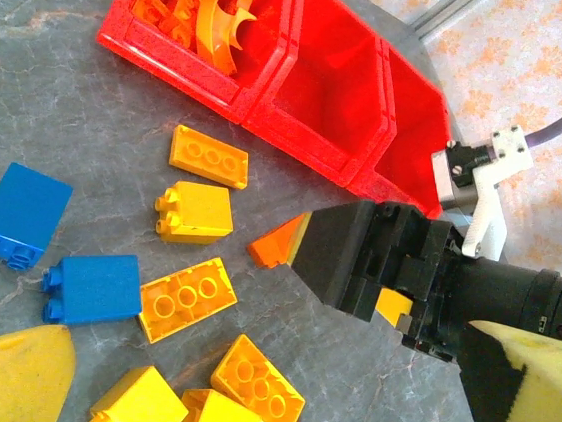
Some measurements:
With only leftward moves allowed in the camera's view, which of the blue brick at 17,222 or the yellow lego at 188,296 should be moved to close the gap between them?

the yellow lego

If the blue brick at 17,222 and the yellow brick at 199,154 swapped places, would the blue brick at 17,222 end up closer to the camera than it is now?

no

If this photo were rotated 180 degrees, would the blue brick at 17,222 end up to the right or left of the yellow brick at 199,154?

right

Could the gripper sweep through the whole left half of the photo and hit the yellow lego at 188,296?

yes

